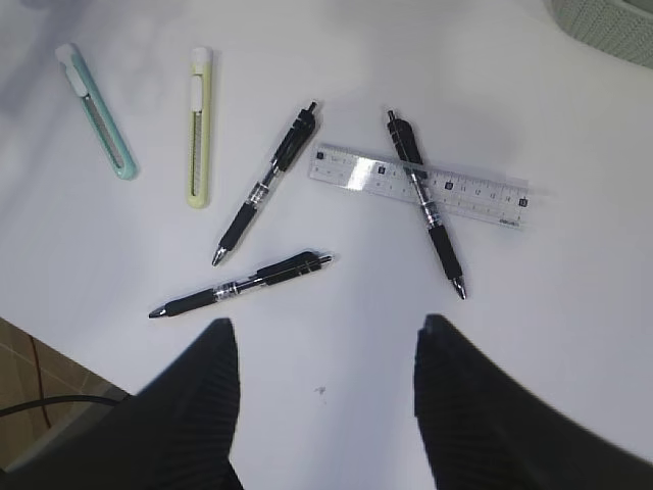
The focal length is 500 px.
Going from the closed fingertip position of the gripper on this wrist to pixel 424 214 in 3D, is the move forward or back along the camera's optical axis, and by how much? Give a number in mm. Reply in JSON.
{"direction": "forward", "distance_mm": 240}

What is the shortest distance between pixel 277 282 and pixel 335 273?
1.74 inches

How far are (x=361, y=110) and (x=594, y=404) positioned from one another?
262mm

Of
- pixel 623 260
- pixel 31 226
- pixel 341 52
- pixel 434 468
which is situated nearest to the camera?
pixel 434 468

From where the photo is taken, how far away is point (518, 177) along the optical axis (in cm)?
36.0

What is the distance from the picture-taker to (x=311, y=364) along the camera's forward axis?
1.220 feet

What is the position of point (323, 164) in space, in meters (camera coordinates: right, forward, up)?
(-0.003, 0.385, 0.047)

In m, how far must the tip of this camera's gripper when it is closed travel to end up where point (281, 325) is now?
0.265

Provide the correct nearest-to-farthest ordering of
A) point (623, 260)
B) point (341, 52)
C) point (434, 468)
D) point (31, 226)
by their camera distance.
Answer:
point (434, 468)
point (623, 260)
point (341, 52)
point (31, 226)

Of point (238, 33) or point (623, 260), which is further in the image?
point (238, 33)

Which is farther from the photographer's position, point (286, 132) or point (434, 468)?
point (286, 132)

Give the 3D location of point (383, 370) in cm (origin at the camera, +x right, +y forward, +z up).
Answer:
(4.0, 36.2, -10.4)

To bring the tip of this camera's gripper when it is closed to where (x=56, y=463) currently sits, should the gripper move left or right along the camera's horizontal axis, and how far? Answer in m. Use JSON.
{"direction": "left", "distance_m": 0.033}

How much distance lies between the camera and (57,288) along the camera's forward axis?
0.414 metres

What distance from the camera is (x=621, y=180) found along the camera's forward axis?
348mm

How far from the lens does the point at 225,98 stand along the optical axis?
40.6cm

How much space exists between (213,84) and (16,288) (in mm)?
236

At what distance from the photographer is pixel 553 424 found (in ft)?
0.247

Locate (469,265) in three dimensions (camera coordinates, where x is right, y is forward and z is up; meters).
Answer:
(0.101, 0.360, -0.029)

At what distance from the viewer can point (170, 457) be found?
2.80 inches

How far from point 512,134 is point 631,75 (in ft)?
0.292

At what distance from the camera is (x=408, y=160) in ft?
1.205

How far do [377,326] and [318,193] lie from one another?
10.9 centimetres

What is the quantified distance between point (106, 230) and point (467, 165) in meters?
0.290

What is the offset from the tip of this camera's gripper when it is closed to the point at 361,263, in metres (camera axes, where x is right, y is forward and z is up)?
(0.026, 0.252, -0.003)

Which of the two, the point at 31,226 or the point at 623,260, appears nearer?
the point at 623,260

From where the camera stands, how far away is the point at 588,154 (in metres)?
0.354
